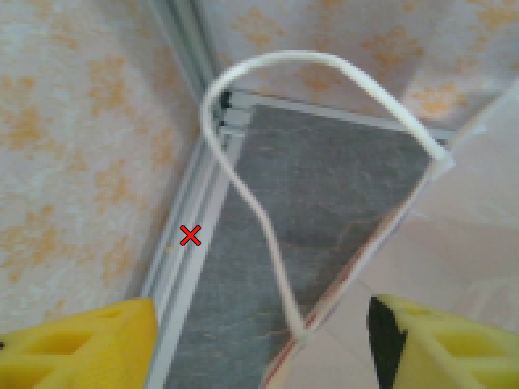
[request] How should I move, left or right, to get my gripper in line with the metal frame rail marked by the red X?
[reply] left
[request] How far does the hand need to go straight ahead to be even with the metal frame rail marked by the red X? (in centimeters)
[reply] 25.9 centimetres
